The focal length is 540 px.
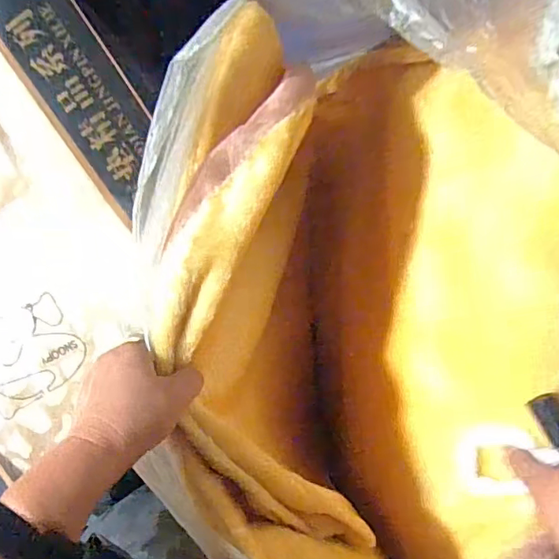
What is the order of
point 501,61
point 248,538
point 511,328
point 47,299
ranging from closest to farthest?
1. point 248,538
2. point 501,61
3. point 511,328
4. point 47,299

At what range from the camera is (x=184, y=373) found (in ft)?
1.15

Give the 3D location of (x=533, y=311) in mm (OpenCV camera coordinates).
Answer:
(167, 29, 412)

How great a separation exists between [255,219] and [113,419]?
0.507ft

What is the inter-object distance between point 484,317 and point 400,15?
20.6cm

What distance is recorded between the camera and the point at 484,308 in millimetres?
435

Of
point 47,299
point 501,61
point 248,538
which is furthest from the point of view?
point 47,299

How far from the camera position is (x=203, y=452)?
346mm

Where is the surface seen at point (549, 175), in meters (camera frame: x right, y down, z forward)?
(0.164, -0.057, 0.404)

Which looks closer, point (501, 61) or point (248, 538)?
point (248, 538)

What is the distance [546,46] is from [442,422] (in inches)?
9.92

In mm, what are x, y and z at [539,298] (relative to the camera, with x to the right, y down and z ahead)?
(169, 20, 410)

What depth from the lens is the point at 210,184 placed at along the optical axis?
0.37 m

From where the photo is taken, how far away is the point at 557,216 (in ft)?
1.32

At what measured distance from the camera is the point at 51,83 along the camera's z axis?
2.036 ft

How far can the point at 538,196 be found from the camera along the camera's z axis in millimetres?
410

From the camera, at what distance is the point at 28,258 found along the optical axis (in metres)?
0.60

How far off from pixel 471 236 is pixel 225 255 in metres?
0.19

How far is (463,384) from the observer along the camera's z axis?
44.1 centimetres

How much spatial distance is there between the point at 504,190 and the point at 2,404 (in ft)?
1.77

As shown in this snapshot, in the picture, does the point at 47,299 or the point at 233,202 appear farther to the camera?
the point at 47,299

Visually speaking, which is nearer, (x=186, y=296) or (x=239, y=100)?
(x=186, y=296)

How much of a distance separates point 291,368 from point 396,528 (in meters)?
0.23
